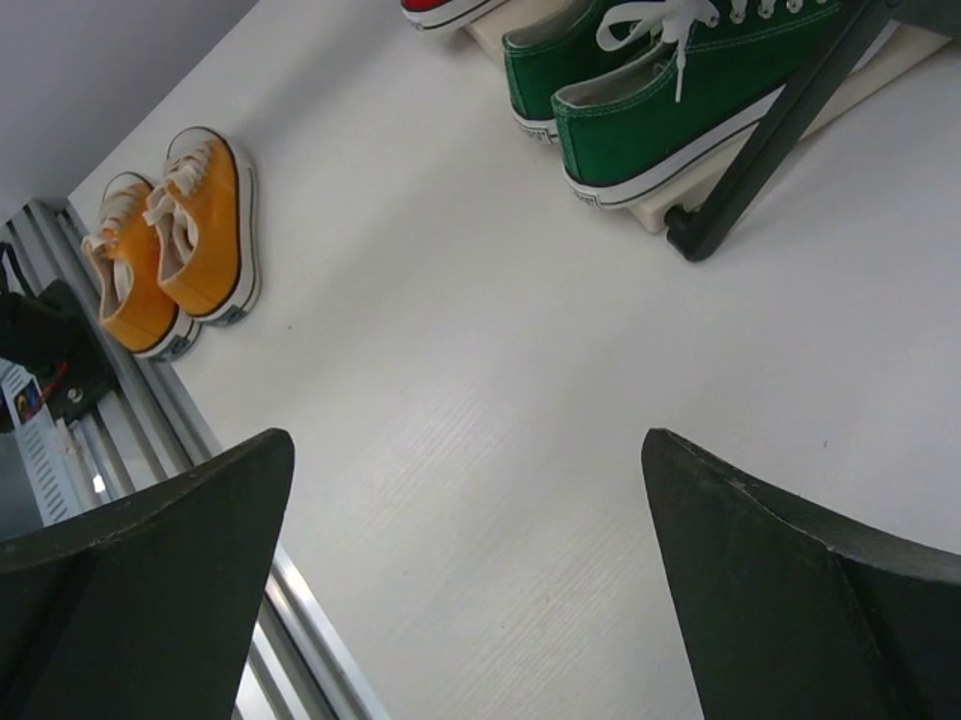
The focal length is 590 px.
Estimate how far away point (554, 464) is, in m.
0.359
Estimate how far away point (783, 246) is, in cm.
35.8
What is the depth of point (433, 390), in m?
0.413
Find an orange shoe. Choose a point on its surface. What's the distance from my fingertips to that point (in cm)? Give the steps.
Where the fingertips would meet: pixel (465, 444), depth ≈ 14.9 cm
Orange shoe: pixel (204, 195), depth ≈ 52.8 cm
Ahead = object depth - fingertip depth = 52.8 - 14.9 = 37.9 cm
Right of the fingertips ≈ -24.5 cm
Down from the fingertips ≈ -17.3 cm
Total distance = √(ahead² + right² + down²) = √(37.9² + (-24.5)² + (-17.3)²) = 48.3 cm
